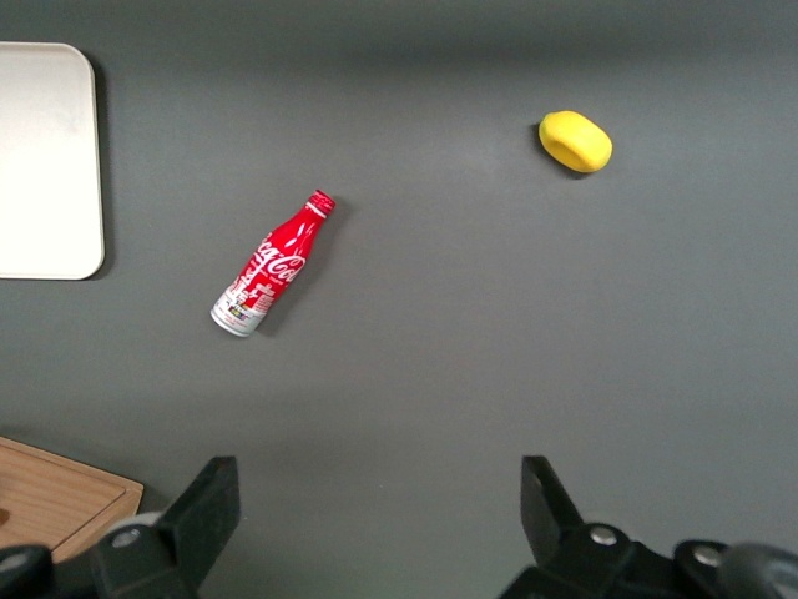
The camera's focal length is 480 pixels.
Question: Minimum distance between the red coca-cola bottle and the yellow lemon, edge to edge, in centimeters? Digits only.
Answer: 24.2

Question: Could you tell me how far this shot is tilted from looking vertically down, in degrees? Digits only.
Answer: 8

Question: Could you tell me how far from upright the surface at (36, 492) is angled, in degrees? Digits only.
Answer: 29

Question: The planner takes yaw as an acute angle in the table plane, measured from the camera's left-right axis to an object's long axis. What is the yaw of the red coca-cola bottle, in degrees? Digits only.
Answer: 49

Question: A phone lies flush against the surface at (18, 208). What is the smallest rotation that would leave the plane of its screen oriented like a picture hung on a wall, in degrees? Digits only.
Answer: 88

